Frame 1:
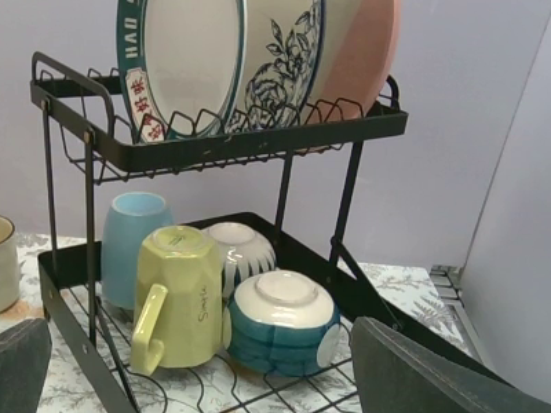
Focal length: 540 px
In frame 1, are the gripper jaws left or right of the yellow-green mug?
right
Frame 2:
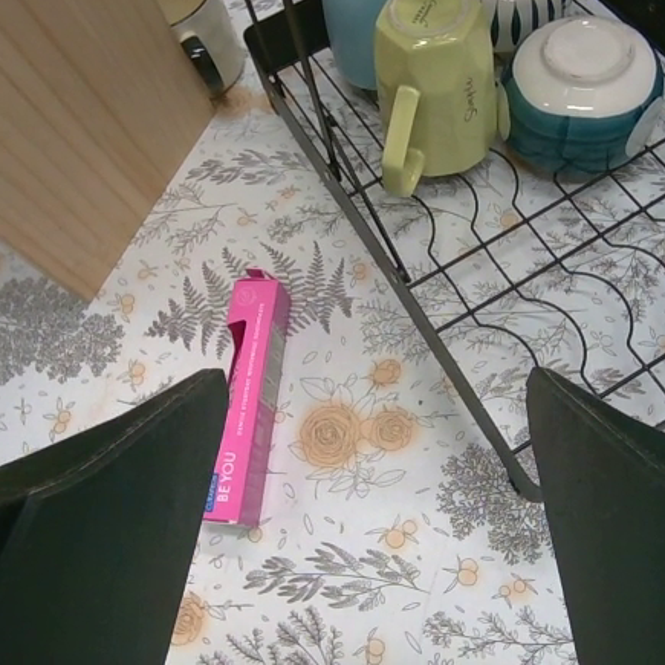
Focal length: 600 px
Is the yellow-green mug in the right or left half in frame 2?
right
